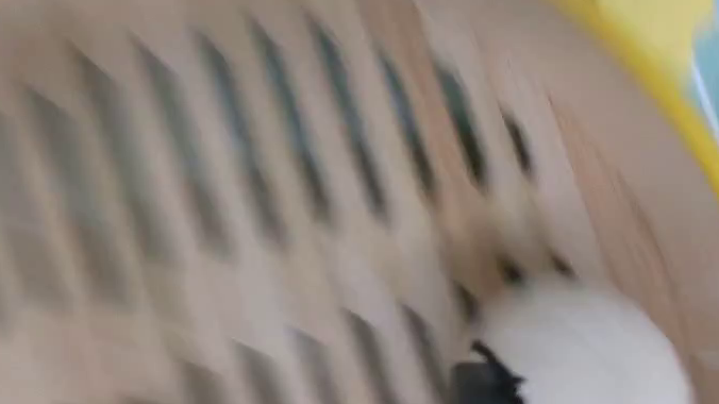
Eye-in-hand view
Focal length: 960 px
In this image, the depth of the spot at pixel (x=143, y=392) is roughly 214 millimeters.
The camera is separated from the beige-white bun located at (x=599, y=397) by 207 millimeters.
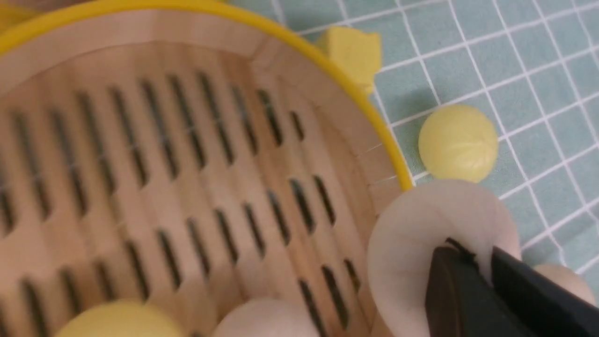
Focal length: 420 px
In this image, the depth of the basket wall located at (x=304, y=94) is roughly 237 millimeters.
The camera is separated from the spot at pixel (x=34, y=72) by 186 millimeters.
